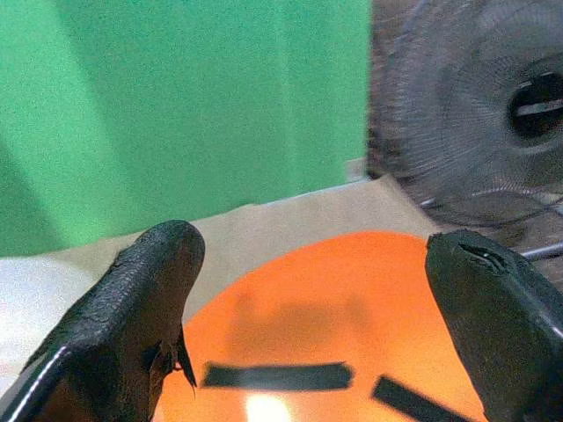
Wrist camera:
farther one between the spot at (91,231) and the spot at (68,137):
The spot at (91,231).
range offset the spot at (39,243) behind the spot at (530,290):
29.3 centimetres.
the spot at (546,163) distance from viewpoint:
58.9 centimetres.
